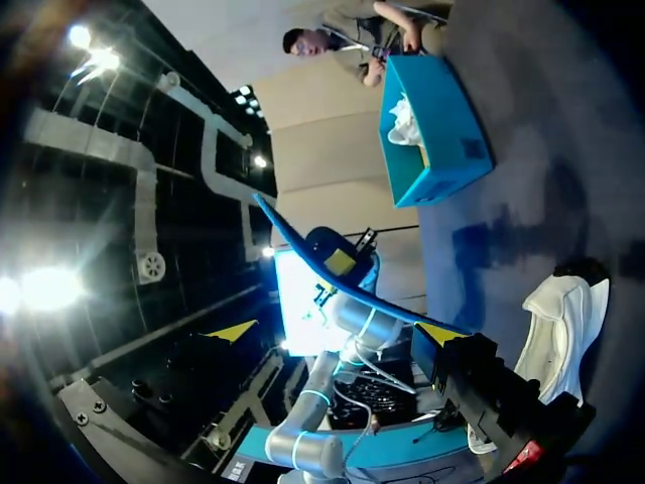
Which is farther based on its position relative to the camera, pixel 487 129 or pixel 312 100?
pixel 312 100

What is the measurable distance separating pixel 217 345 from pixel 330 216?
6.731 ft

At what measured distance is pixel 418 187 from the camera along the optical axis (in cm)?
41.5

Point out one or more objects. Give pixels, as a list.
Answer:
- shoe (559, 317)
- insole (280, 227)

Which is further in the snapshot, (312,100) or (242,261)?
(242,261)

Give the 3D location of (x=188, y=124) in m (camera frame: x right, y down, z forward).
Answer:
(-3.085, -2.572, 3.052)

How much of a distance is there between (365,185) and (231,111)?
4.319 metres

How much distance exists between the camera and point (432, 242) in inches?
28.78

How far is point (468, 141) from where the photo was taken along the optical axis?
11.75 inches

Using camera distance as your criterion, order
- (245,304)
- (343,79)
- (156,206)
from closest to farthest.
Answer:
(343,79) → (156,206) → (245,304)

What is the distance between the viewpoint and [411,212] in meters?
1.964

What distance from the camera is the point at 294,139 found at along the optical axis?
7.367ft

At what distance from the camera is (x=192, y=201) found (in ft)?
11.463

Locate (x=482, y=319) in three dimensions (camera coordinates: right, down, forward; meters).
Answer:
(0.351, 0.172, 0.405)

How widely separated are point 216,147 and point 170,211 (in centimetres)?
193.8

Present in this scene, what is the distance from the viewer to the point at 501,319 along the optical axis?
1.057ft

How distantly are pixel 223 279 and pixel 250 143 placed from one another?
358.7cm

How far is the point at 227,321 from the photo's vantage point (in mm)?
4150
